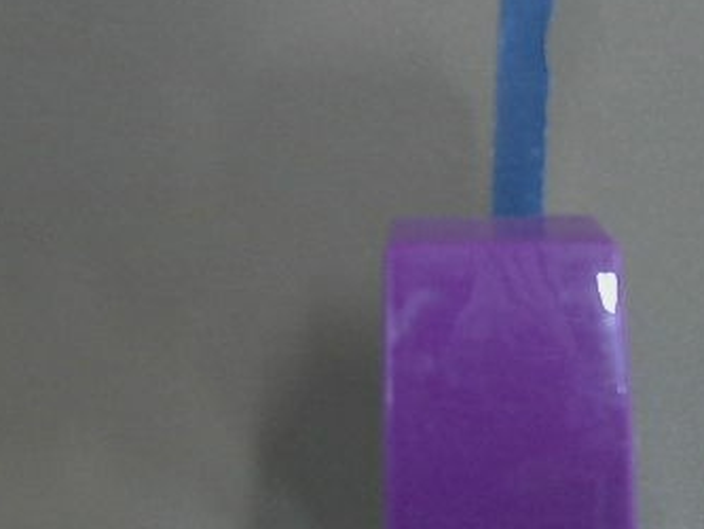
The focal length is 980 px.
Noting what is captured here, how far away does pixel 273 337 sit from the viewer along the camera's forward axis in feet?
0.607

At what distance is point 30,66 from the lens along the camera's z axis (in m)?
0.177

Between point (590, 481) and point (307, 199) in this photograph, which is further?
point (307, 199)

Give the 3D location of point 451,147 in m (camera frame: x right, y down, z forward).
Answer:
(0.018, -0.021, 0.178)

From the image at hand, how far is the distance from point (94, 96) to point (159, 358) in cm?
4.9

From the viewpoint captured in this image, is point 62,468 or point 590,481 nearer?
point 590,481

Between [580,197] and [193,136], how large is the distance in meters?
0.072

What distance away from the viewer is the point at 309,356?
18.6cm

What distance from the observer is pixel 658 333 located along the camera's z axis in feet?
0.605

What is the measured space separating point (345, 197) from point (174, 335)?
0.040 meters

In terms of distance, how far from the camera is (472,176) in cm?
17.9

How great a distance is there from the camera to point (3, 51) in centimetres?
17.7

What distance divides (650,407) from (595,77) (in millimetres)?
64

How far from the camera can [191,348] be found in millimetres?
186

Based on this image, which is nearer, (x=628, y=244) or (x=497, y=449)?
(x=497, y=449)

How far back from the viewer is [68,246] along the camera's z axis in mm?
183

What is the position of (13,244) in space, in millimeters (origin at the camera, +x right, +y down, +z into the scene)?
(-61, -4, 183)

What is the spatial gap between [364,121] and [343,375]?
0.047 m

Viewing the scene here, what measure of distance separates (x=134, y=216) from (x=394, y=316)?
0.072m

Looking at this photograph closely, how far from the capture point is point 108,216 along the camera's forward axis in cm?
18.2

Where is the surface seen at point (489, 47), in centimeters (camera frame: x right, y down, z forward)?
(2.5, -3.9, 17.5)
